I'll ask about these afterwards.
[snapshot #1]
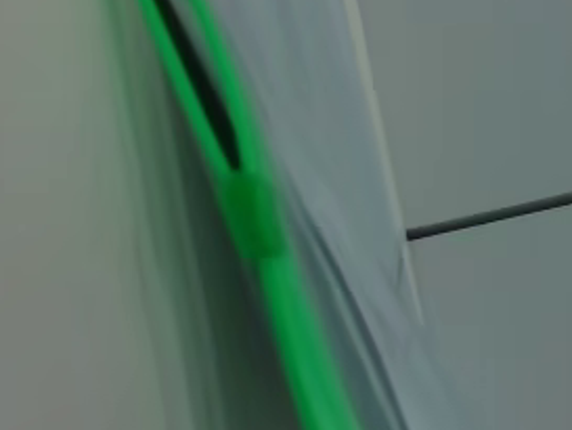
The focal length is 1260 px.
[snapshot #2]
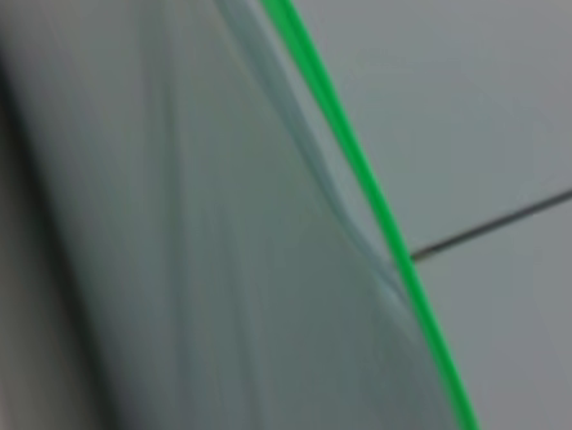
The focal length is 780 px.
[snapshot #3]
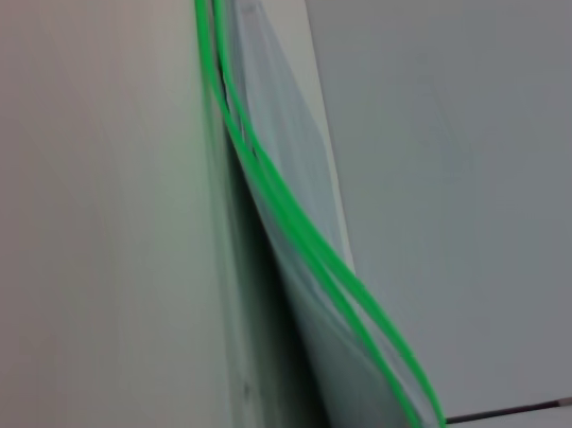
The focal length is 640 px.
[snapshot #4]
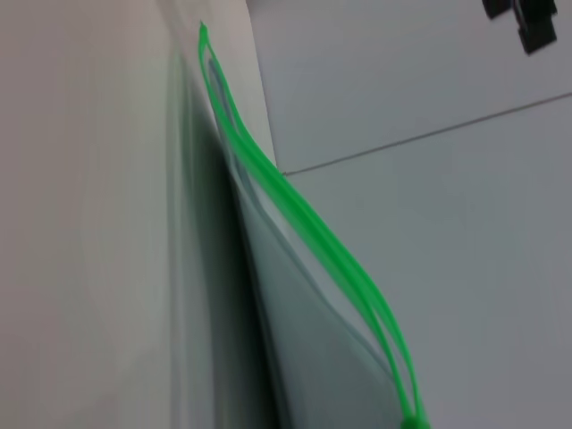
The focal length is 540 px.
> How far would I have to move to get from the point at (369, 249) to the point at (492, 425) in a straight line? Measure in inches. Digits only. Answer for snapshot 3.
5.7
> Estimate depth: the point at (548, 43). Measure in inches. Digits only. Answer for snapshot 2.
16.7
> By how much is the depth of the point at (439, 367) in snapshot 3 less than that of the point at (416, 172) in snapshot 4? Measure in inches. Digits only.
4.2
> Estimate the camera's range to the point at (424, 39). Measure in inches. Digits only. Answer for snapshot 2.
16.6
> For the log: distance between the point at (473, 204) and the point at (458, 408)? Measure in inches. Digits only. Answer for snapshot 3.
5.7
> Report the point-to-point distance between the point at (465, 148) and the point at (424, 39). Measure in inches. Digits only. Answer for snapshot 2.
2.5
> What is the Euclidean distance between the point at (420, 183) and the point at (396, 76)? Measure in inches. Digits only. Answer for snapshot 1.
1.7
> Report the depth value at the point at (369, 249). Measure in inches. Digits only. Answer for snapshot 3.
18.7
